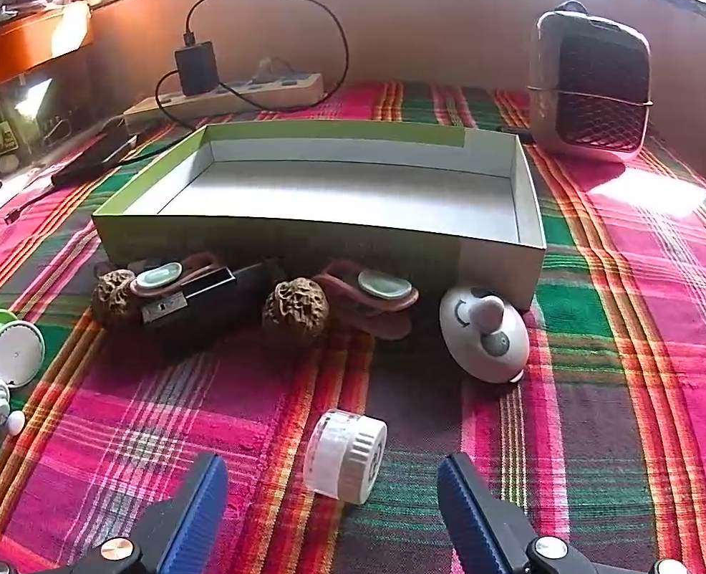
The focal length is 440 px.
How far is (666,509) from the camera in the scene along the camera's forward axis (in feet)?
0.37

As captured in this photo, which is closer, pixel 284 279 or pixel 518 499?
pixel 518 499

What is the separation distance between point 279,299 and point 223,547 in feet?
0.31

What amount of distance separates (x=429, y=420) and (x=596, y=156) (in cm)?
31.6

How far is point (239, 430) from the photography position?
153 millimetres

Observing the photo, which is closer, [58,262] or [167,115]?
[58,262]

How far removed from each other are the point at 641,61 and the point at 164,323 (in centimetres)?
40.5

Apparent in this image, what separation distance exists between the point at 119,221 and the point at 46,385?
3.86 inches

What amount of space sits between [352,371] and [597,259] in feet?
0.52

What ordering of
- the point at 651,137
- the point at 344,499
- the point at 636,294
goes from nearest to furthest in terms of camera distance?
the point at 344,499
the point at 636,294
the point at 651,137

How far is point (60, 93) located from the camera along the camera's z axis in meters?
0.51

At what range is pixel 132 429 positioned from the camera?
15.3 cm

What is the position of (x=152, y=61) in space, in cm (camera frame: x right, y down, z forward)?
(-30.1, -36.3, 57.3)

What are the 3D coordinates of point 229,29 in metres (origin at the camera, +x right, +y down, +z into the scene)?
(-0.168, -0.378, 0.540)

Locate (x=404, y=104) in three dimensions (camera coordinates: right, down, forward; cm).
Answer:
(6.0, -21.2, 47.6)

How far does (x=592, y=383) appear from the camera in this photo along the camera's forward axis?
0.16 metres

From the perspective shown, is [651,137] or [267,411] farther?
[651,137]

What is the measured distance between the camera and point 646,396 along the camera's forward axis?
154mm

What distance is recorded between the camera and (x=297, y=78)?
499 mm

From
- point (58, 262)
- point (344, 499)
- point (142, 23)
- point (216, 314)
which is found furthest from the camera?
point (142, 23)

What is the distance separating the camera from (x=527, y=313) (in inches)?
7.66

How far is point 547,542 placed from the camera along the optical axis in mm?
69

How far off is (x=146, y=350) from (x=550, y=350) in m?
0.18
